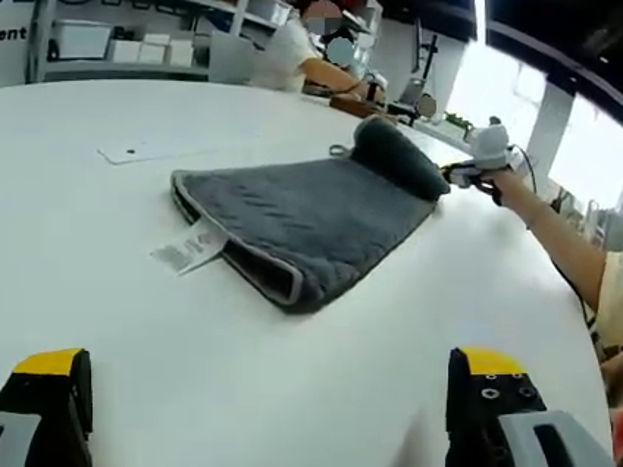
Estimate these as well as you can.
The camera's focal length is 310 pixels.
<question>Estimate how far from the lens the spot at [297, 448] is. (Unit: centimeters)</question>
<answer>Roughly 10.8cm.</answer>
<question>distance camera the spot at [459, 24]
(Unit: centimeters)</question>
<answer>Roughly 436.7cm.</answer>
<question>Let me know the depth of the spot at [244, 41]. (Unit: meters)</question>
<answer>Roughly 1.489m.</answer>
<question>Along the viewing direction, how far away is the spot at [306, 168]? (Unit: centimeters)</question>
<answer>Roughly 38.3cm.</answer>
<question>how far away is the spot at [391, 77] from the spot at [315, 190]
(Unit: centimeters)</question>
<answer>Roughly 634.3cm.</answer>
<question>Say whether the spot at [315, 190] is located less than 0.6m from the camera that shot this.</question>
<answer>Yep.</answer>
